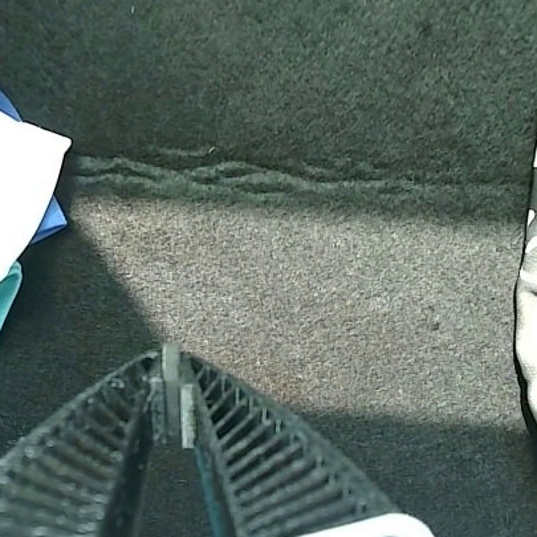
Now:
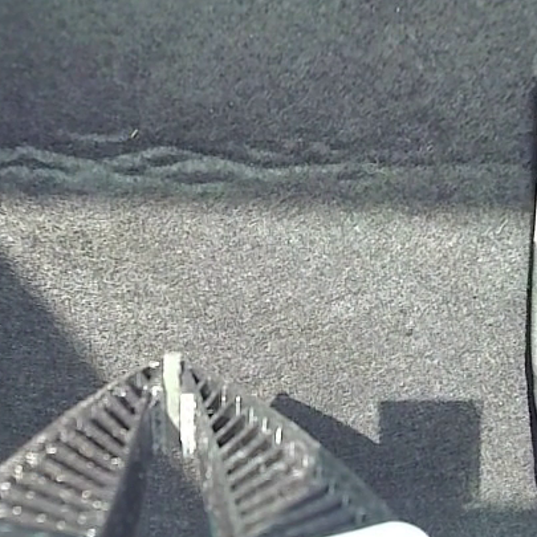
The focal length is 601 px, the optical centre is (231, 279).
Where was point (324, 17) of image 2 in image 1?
[373, 60]
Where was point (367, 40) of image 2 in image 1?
[408, 79]
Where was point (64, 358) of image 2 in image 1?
[139, 338]
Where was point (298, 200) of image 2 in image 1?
[345, 210]
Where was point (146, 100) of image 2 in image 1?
[223, 122]
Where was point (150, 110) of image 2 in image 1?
[226, 131]
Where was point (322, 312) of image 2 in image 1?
[362, 306]
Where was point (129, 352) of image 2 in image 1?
[195, 334]
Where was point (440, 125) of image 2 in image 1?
[467, 151]
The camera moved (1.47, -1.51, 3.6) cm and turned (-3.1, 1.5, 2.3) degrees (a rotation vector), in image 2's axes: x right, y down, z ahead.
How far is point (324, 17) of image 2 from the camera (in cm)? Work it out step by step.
Match in image 1: (373, 60)
Lens distortion: small
Without the rotation = (373, 60) rotated by (3.1, -1.5, -2.3) degrees = (350, 18)
Shift in x = 350 - 324 = 26 px
Pixels from centre = 350 - 231 = 119 px
Depth = (focal length * move right - pixels from centre * move ahead) / shift = (601 * 1.47 - 119 * 3.6) / 26 = (883.47 - 428.4) / 26 = 455.07 / 26 = 17.5 cm
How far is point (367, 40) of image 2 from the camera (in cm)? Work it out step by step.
Match in image 1: (408, 79)
Lens distortion: small
Without the rotation = (408, 79) rotated by (3.1, -1.5, -2.3) degrees = (385, 37)
Shift in x = 385 - 367 = 18 px
Pixels from centre = 385 - 231 = 154 px
Depth = (focal length * move right - pixels from centre * move ahead) / shift = (601 * 1.47 - 154 * 3.6) / 18 = (883.47 - 554.4) / 18 = 329.07 / 18 = 18.3 cm
